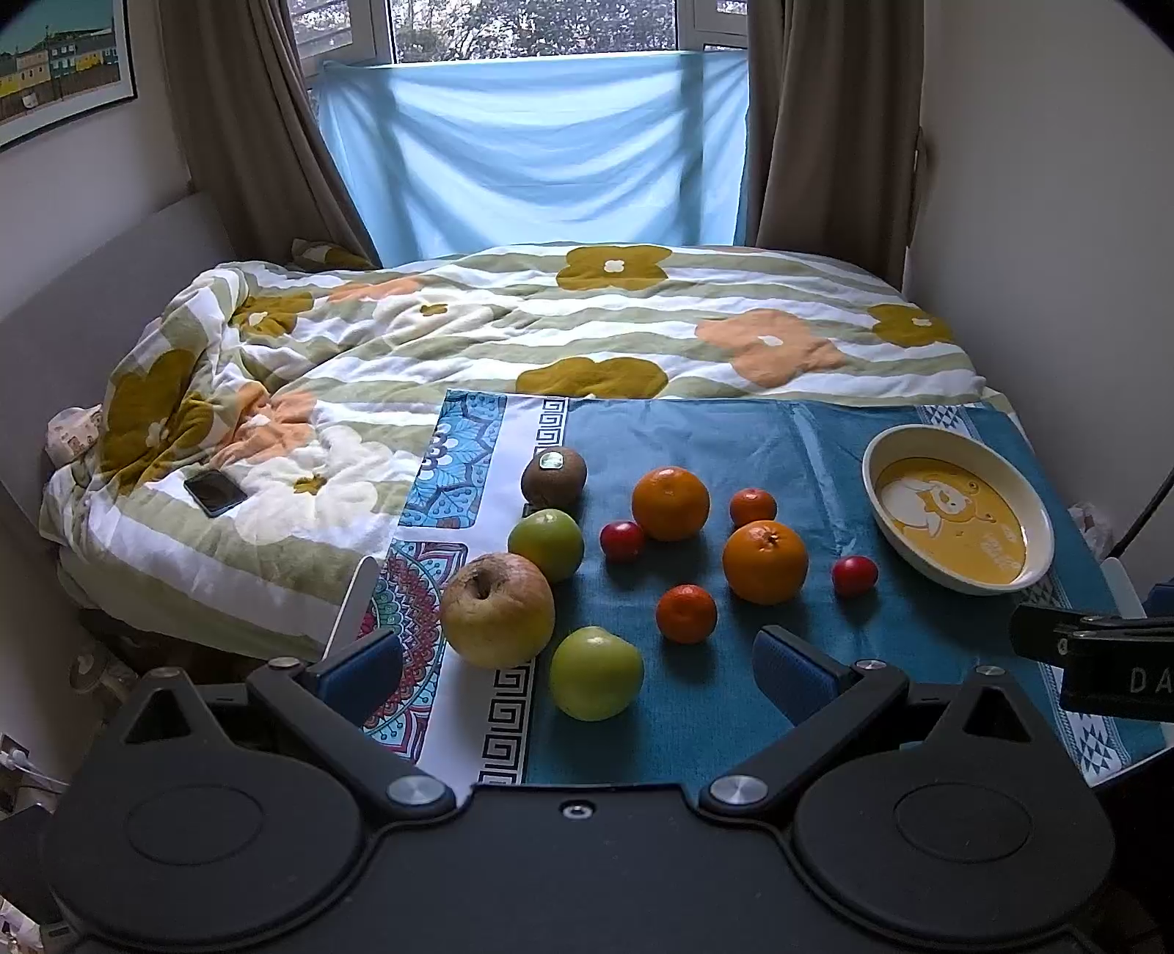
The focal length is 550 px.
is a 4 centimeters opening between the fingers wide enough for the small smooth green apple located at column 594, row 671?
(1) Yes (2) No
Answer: 2
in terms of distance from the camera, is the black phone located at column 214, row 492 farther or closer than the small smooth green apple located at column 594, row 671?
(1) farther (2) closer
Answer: 1
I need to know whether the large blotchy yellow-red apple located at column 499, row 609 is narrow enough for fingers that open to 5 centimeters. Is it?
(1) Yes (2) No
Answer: 2
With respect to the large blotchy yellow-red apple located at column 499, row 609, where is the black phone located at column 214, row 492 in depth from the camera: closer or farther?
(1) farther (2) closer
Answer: 1
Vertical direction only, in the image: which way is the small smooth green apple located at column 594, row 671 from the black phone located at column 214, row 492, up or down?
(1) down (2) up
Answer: 1
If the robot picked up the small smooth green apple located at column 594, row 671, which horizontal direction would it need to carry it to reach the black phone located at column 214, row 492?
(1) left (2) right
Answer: 1
